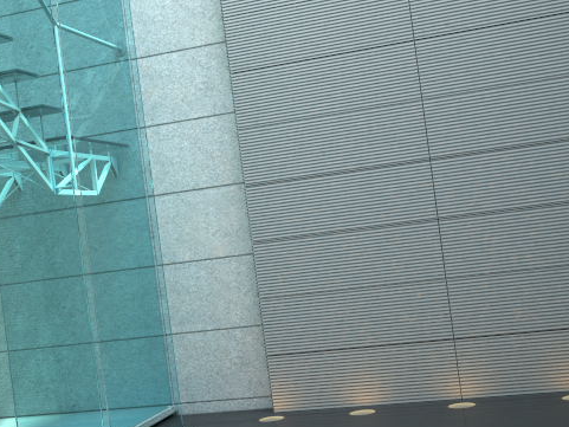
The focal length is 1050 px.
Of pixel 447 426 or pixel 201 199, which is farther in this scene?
pixel 201 199

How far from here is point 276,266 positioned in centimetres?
569

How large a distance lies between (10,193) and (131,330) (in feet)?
3.82

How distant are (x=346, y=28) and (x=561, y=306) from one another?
1.79m

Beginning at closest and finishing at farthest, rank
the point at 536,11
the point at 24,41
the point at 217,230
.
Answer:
the point at 24,41 → the point at 536,11 → the point at 217,230

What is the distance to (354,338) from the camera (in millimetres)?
5597

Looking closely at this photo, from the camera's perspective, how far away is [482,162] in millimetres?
5456

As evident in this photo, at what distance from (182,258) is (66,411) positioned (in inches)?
77.5

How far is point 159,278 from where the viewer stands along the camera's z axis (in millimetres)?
5028

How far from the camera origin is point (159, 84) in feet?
19.8

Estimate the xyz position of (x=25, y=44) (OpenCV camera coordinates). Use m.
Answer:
(-1.04, -0.68, 4.16)

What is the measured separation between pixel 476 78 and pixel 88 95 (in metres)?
1.96

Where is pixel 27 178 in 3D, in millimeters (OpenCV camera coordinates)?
(-1035, -144, 4156)

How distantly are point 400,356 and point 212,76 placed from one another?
6.15 ft

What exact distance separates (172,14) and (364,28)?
3.78 ft

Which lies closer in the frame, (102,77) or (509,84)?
(102,77)

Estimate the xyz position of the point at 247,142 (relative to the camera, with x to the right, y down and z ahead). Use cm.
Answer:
(-20, -39, 573)

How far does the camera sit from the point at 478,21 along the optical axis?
546cm

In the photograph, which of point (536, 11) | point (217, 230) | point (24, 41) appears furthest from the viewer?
point (217, 230)

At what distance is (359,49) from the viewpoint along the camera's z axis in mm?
5585

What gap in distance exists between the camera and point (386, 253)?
5561 millimetres

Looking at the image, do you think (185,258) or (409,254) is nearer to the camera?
(409,254)

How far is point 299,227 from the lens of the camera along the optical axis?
567cm
